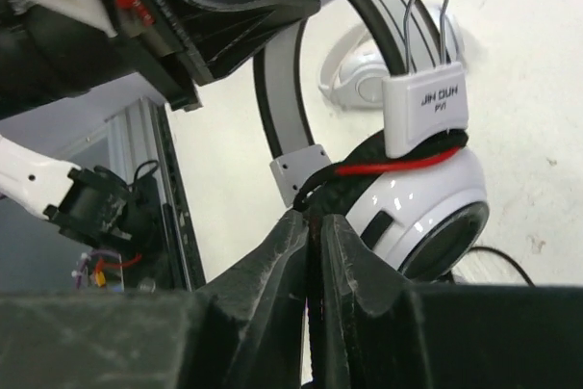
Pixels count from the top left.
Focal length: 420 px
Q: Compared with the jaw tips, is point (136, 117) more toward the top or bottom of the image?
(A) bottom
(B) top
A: (B) top
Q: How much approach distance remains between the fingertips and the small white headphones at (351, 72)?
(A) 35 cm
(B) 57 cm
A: (A) 35 cm
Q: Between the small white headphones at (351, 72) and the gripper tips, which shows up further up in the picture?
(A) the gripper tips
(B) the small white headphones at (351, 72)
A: (B) the small white headphones at (351, 72)
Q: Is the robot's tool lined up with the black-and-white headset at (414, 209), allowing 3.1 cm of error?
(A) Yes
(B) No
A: (B) No
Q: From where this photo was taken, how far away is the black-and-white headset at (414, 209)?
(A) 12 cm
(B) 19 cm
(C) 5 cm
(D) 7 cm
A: (B) 19 cm
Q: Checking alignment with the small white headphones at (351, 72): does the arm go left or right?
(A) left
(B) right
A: (B) right
